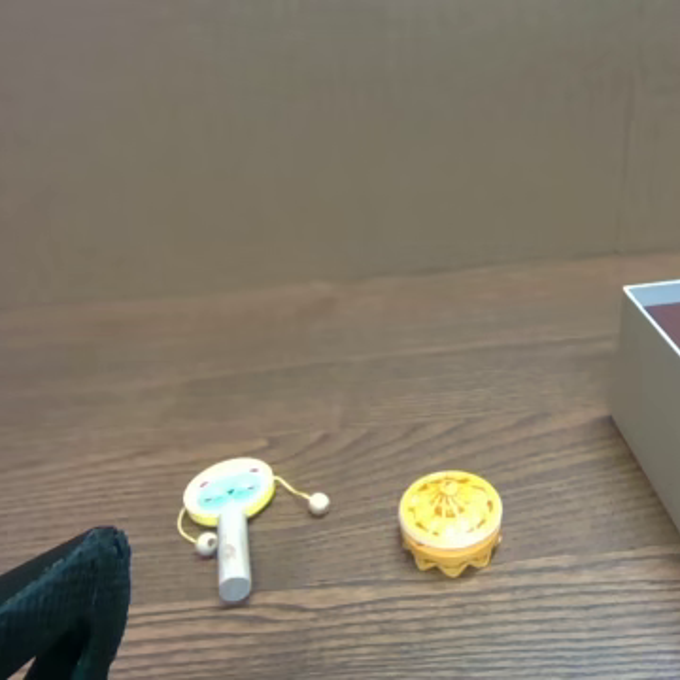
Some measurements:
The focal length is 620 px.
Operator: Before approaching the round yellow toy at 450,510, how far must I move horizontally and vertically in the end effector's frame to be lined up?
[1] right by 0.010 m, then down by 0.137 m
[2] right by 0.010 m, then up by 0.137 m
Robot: 1
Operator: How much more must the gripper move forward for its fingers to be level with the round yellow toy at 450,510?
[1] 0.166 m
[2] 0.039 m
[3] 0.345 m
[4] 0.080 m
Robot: 1
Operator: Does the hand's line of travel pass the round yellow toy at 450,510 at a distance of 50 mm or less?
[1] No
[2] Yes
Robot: 1
